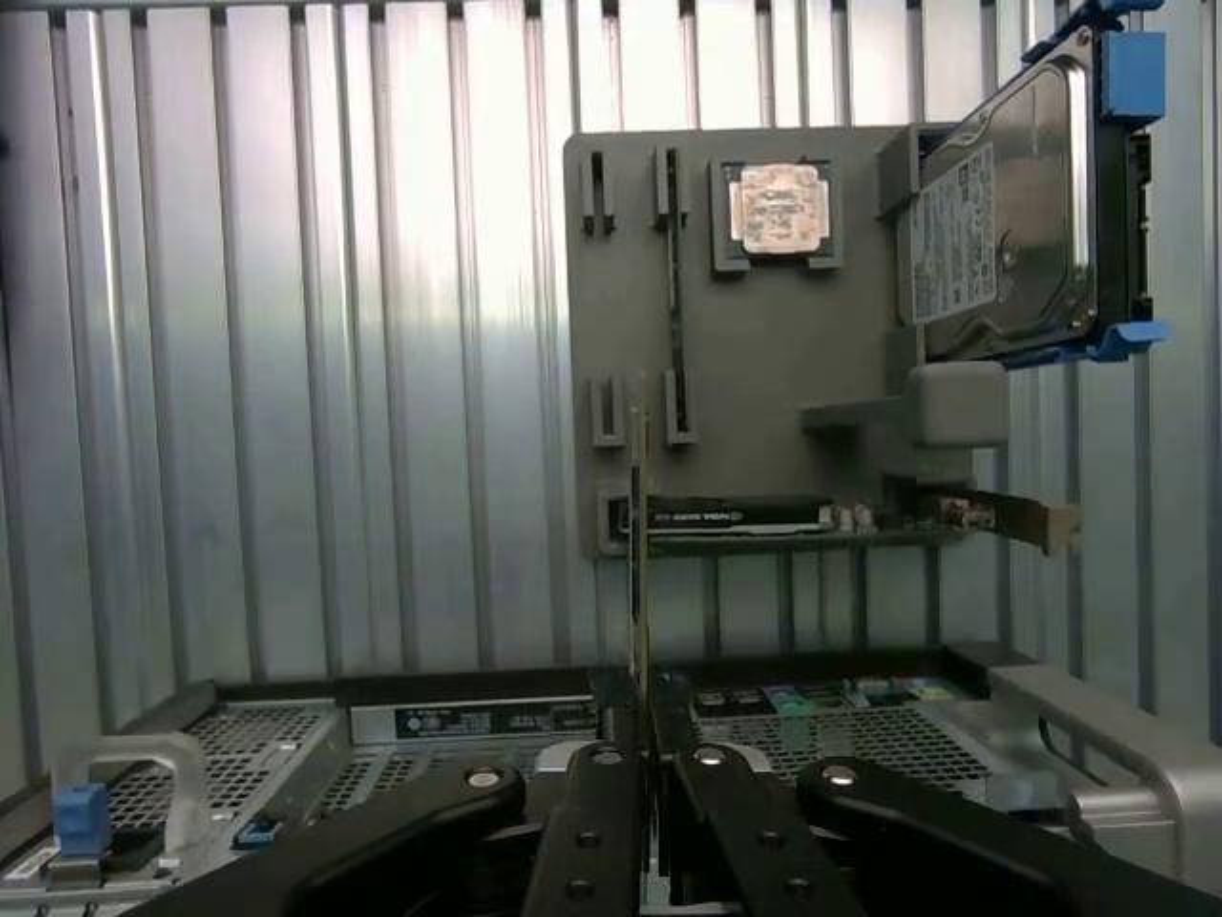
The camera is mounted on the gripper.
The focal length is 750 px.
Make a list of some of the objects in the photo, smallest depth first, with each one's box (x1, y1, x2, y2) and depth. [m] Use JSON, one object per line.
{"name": "silver hard drive", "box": [903, 36, 1098, 359], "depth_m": 0.286}
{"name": "computer processor chip", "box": [729, 164, 831, 256], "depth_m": 0.370}
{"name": "gray plastic mounting board", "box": [563, 128, 903, 554], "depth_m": 0.385}

